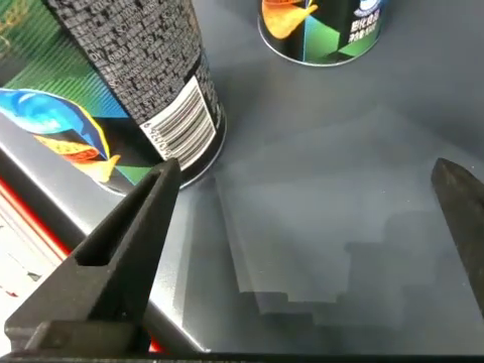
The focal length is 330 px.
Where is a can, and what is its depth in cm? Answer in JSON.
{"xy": [319, 31], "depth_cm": 14.8}
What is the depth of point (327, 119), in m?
0.15
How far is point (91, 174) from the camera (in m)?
0.12
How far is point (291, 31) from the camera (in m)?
0.15
